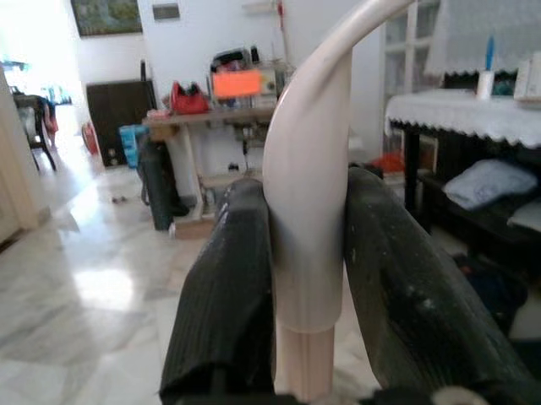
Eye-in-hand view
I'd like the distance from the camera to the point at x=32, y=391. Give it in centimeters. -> 107.5 centimeters
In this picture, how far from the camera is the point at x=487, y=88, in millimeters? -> 1192 millimeters
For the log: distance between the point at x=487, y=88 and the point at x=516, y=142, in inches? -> 11.0 inches
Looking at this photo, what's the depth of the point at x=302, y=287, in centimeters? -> 9.1 centimeters
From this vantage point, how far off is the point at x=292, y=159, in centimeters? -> 7.6 centimeters
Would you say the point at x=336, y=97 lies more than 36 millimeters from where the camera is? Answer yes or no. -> yes
